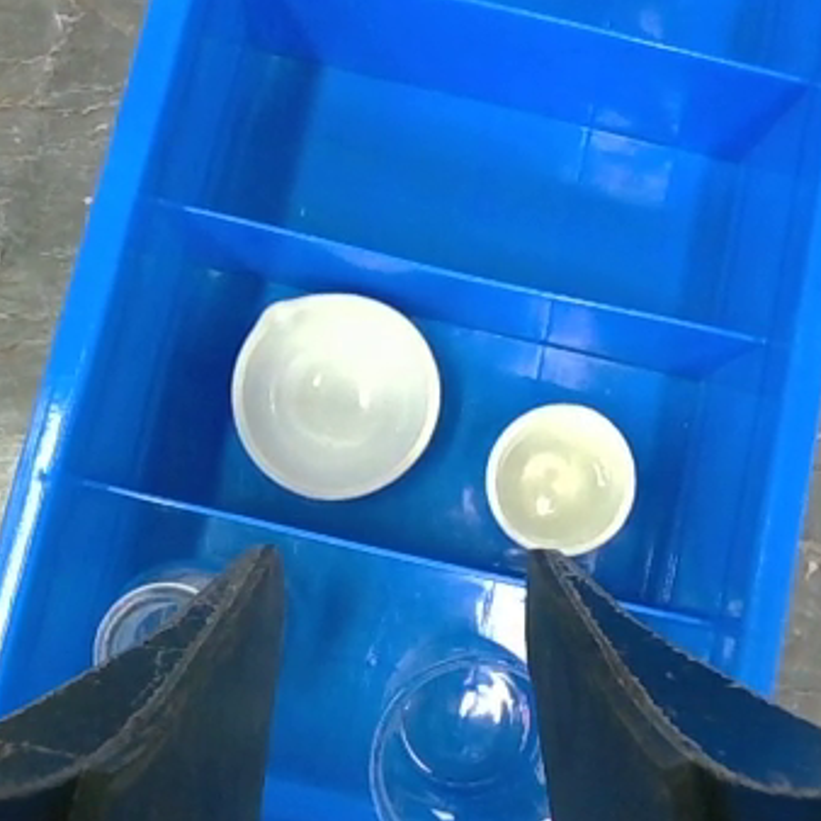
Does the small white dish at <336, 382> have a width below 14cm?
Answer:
Yes.
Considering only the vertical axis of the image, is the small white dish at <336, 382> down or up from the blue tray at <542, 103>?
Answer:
Down.
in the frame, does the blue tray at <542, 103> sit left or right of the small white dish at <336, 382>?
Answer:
Right.
